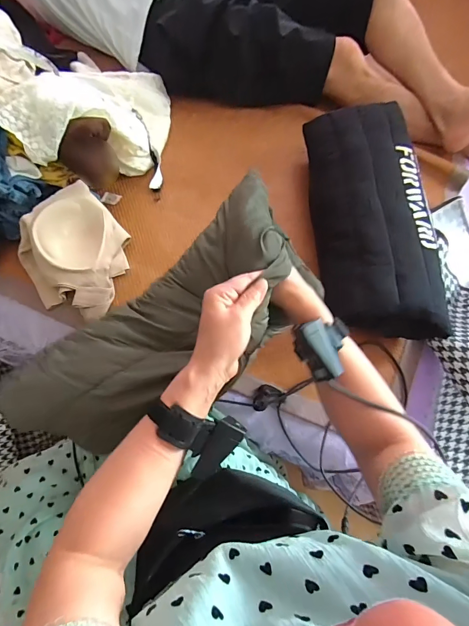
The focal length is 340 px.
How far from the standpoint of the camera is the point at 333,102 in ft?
2.834

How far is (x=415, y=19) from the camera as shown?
78.4 centimetres

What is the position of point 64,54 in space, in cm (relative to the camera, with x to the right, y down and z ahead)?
(-43.0, -64.2, 91.9)

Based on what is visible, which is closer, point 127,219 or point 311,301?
point 311,301

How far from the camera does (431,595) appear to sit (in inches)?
8.00

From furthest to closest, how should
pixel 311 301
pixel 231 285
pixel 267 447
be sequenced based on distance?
pixel 267 447
pixel 311 301
pixel 231 285

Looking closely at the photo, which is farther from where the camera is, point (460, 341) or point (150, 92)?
point (150, 92)

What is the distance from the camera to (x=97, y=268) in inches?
26.19

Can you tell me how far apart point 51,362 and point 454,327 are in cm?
71.9

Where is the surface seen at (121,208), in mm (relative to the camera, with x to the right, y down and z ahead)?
(-248, -222, 761)

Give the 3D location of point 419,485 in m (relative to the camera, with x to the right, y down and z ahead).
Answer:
(0.168, 0.158, 0.302)

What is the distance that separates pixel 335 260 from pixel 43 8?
101.8 centimetres

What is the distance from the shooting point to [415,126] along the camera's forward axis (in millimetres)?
859

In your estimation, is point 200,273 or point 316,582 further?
point 200,273

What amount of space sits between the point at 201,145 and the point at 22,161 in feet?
1.250

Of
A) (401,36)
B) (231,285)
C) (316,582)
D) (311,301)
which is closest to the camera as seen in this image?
(316,582)

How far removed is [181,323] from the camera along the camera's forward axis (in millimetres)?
438

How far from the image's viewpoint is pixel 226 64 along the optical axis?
2.695 feet

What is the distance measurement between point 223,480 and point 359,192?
0.550 m

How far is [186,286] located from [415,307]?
39.1cm

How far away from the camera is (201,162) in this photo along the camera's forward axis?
81.6cm

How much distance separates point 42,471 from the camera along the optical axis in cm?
58.9

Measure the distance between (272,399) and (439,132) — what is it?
72.3 cm
